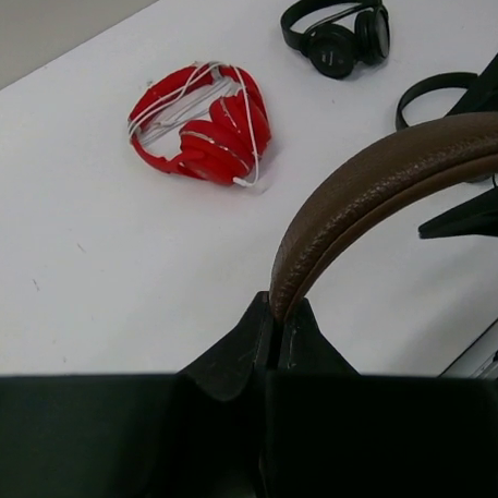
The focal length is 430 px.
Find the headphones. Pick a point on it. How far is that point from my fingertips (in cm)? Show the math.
Where the fingertips would meet: at (283, 303), depth: about 14.9 cm
Headphones: at (330, 45), depth: about 55.8 cm
Forward = object depth - fingertip depth = 55.8 - 14.9 = 40.9 cm
Right of the fingertips: about 4.5 cm
Down from the fingertips: about -29.2 cm
Distance = sqrt(forward^2 + right^2 + down^2) = sqrt(40.9^2 + 4.5^2 + (-29.2)^2) = 50.5 cm
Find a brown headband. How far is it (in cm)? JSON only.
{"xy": [427, 158], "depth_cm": 10.6}
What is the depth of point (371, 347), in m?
0.450
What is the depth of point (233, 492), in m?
0.063
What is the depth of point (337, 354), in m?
0.091
